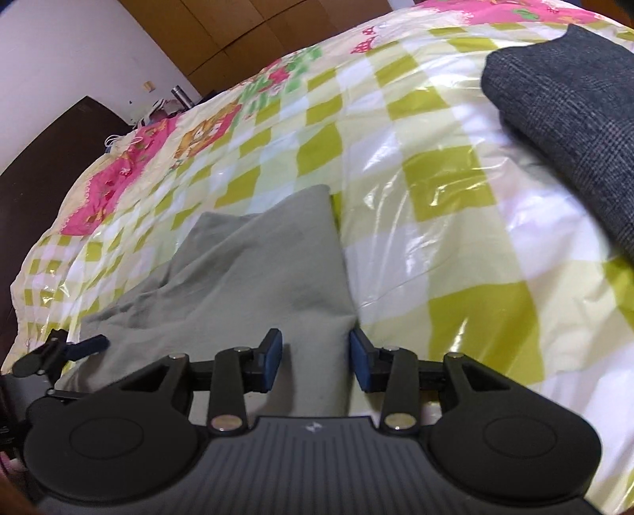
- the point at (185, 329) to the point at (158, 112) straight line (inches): 70.7
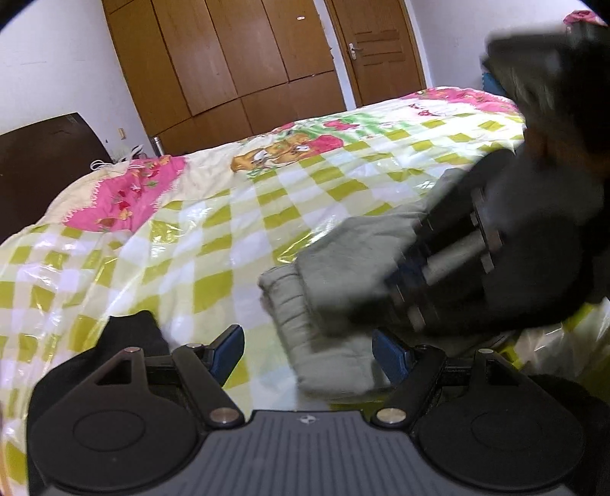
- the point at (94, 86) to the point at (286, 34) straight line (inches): 58.7
